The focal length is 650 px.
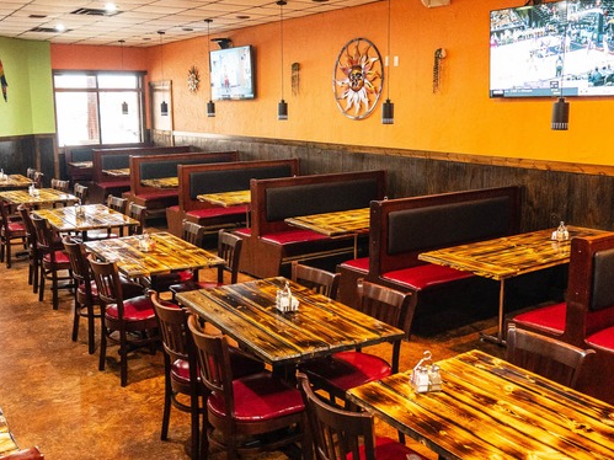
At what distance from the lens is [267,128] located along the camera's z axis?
10.7m

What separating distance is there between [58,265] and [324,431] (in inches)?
179

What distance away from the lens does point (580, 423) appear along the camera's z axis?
2.36m

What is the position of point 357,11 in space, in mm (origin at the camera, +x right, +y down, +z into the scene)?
(666, -2888, 8570)

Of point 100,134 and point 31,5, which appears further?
point 100,134

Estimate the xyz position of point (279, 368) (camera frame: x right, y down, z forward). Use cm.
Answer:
(-15, 75, 353)

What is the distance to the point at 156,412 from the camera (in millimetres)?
4203

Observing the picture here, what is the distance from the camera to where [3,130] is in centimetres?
1211

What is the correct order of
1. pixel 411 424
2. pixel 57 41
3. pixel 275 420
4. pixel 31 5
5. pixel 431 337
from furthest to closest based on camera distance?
pixel 57 41 > pixel 31 5 > pixel 431 337 > pixel 275 420 > pixel 411 424

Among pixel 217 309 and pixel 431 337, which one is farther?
pixel 431 337

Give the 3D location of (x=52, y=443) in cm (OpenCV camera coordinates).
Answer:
(-151, 126, 383)

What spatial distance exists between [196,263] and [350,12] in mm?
5235

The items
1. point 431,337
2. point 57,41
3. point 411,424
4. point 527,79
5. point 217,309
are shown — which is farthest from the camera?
point 57,41

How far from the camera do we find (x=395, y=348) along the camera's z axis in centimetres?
350

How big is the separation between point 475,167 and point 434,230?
1503 millimetres

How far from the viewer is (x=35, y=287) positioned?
6911mm

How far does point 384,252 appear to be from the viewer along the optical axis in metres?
5.70

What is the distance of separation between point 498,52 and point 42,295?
5331 millimetres

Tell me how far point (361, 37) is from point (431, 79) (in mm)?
1412

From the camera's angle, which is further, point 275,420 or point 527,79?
point 527,79

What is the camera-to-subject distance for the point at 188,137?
13.1m

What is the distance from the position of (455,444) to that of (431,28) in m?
6.21

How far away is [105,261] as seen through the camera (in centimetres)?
480
